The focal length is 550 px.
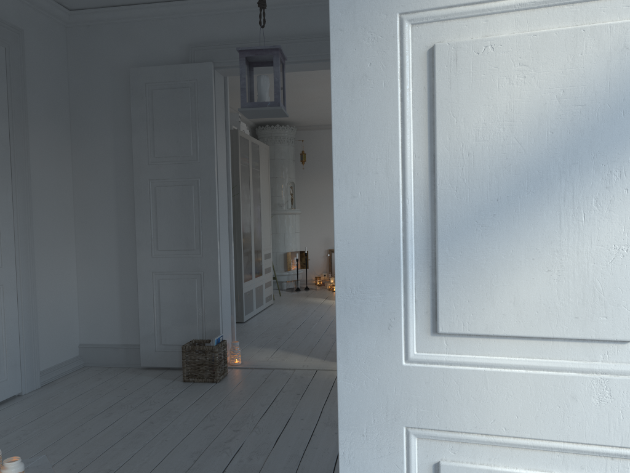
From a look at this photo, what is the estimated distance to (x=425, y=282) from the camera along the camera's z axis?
0.95 meters

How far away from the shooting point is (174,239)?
421 centimetres

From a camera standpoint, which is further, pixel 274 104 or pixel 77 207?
pixel 77 207

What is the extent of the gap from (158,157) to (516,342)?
3739 mm

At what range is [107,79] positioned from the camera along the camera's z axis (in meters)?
4.32

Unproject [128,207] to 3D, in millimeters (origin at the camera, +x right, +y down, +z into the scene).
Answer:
(-1483, -313, 4345)

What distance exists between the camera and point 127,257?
4.37 m

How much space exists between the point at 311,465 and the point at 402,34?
2124 mm

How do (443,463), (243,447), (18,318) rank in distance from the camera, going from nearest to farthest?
(443,463)
(243,447)
(18,318)

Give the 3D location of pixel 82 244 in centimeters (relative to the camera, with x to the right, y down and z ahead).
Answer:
(-189, -1, 443)

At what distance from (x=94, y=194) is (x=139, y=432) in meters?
2.15

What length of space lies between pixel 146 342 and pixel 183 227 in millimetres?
954

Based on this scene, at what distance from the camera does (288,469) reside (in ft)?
8.23

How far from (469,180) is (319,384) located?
311 cm

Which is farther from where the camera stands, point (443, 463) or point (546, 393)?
point (443, 463)

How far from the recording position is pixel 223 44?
4125 mm

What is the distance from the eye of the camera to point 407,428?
967mm

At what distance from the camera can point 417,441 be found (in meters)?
0.97

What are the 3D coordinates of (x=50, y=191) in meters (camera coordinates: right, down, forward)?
(-2.00, -0.42, 4.13)

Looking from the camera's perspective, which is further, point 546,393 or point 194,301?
point 194,301

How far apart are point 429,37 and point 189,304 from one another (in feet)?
11.8

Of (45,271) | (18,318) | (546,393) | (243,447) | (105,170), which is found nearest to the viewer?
(546,393)

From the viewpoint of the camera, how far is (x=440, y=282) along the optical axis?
0.93 m
